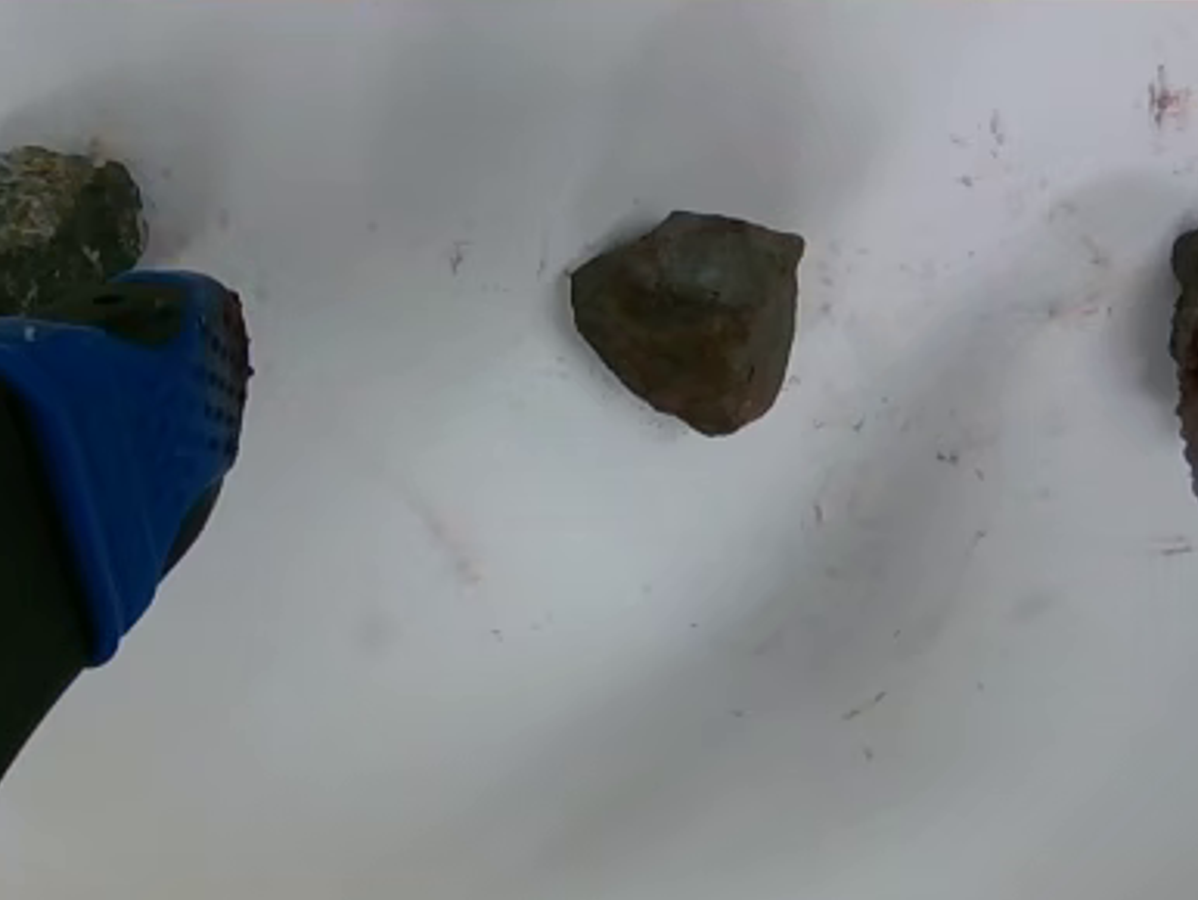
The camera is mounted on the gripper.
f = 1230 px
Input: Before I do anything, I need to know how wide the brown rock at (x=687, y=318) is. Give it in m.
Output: Approximately 0.025 m.
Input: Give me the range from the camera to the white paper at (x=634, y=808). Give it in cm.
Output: Roughly 17.9 cm.
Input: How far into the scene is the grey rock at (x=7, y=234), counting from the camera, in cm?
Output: Around 11.8 cm.
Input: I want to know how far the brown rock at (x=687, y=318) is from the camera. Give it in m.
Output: 0.126 m.
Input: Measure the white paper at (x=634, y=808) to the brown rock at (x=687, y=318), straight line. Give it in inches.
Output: ~3.5 in
